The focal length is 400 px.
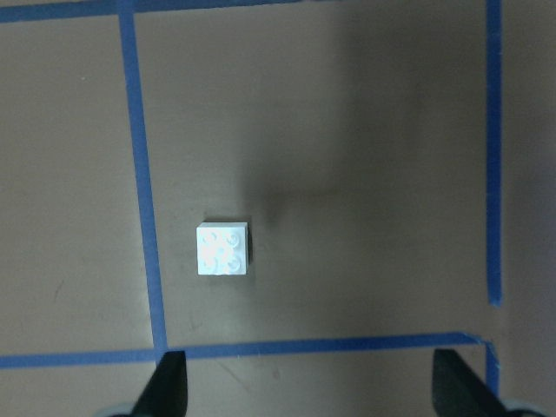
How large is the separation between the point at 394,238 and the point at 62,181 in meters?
0.218

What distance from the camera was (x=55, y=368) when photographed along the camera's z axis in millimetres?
278

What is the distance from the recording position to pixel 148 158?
0.256 meters

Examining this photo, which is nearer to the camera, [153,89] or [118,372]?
[153,89]

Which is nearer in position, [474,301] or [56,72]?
[56,72]

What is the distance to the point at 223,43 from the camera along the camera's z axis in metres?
0.245

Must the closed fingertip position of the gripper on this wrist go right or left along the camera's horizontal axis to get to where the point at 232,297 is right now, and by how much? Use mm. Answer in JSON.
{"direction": "left", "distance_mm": 45}

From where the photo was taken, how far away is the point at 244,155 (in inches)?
10.02

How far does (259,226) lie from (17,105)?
6.65 inches

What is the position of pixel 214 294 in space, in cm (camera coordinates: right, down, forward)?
(-4.5, 5.8, 26.8)

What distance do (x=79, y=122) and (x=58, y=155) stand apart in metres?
0.025

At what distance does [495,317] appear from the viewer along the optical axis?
271mm

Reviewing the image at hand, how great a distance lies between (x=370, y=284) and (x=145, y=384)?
0.172m

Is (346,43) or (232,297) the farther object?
(232,297)

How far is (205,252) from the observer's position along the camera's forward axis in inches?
10.22

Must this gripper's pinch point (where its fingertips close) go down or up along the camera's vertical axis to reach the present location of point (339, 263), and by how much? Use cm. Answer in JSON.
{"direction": "up", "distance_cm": 2.2}

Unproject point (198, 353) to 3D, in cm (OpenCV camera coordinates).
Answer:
(-5.7, 10.0, 27.7)

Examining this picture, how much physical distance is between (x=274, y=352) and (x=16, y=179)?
20.3 cm

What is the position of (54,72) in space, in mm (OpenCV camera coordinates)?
(-141, -84, 248)

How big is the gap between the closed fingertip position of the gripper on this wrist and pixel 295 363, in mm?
127

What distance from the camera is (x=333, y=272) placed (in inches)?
10.48

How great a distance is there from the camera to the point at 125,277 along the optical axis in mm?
268

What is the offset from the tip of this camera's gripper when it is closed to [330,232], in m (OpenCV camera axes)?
(0.020, -0.042, 0.102)

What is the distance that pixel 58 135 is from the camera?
25.4 centimetres
